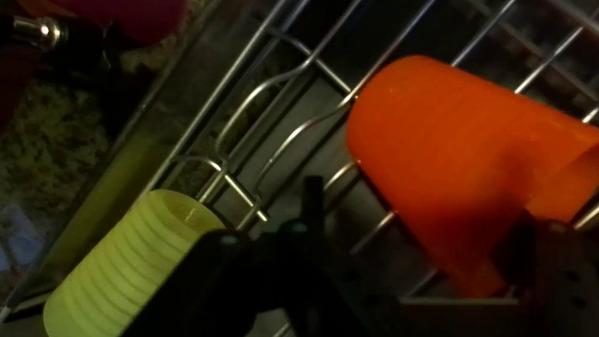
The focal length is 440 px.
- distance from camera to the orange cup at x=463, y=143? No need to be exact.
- 6 in
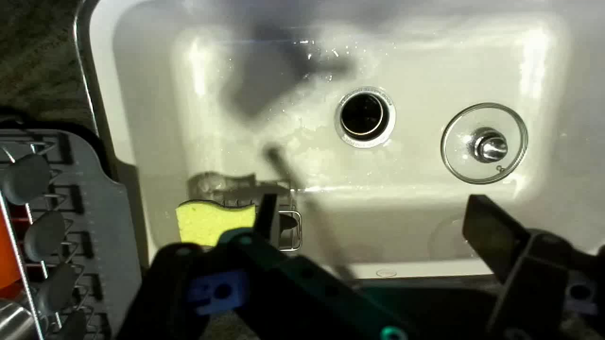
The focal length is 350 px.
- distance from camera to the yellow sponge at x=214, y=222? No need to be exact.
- 20 in
